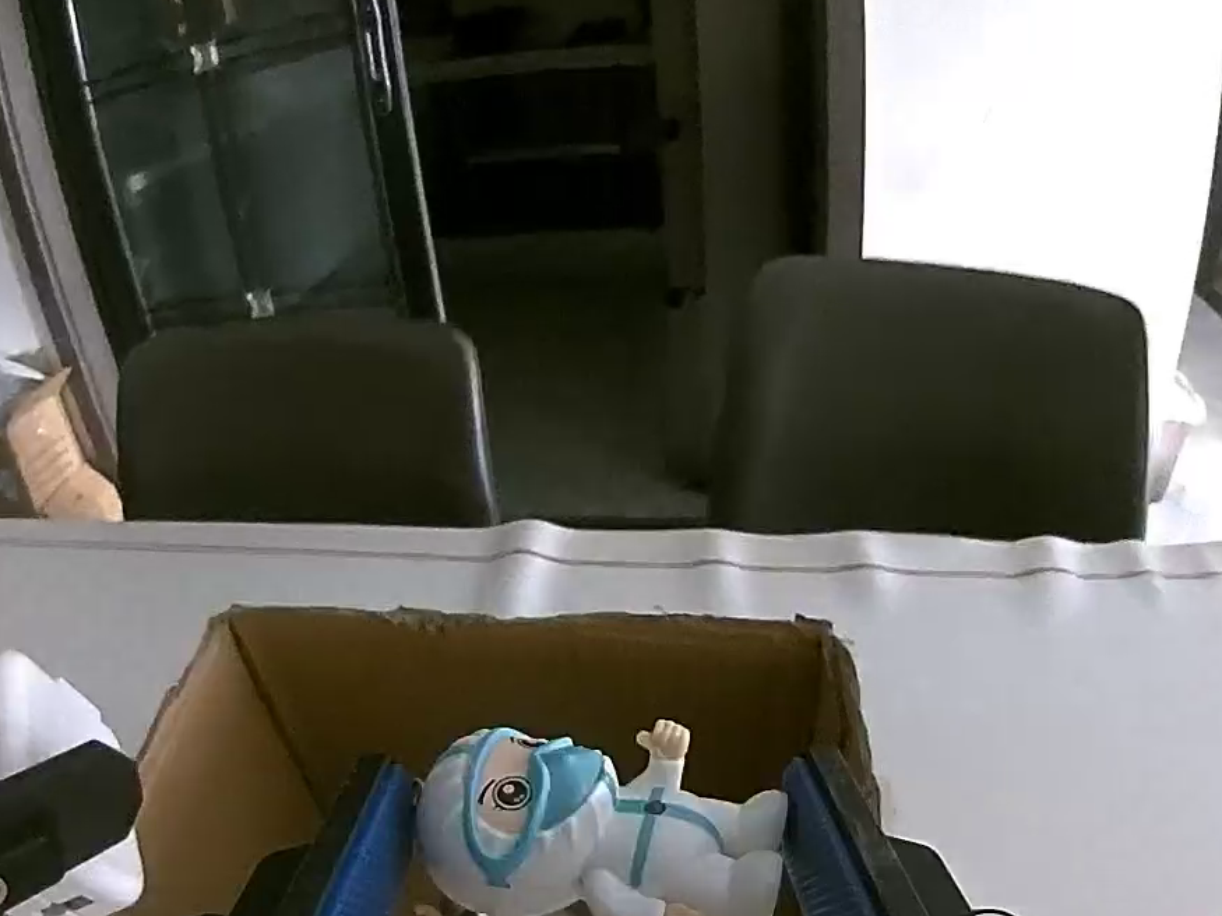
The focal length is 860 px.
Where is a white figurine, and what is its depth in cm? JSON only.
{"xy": [529, 825], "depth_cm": 10.5}
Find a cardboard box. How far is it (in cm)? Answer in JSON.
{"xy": [25, 467], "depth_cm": 153.0}
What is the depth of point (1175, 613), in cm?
47.0
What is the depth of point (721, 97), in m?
1.327
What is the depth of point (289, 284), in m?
1.538
